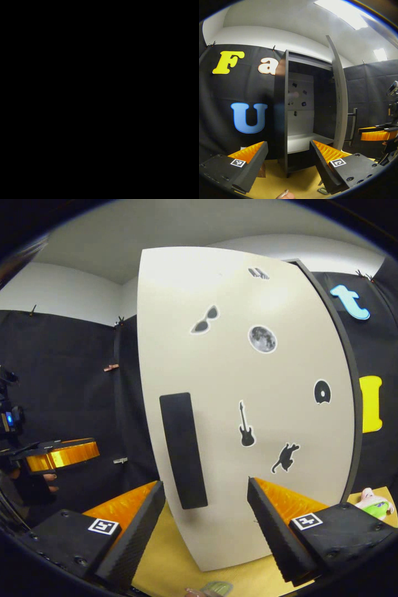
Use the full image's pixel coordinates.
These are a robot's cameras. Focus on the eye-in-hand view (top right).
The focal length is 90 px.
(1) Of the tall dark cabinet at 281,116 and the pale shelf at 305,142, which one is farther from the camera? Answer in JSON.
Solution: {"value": "pale shelf"}
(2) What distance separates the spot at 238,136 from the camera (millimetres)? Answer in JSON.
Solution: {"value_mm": 570}
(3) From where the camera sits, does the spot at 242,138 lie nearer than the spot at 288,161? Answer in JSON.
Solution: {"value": false}
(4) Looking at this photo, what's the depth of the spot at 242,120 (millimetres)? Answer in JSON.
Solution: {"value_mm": 618}
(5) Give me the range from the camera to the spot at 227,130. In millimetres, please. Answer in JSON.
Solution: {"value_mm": 521}
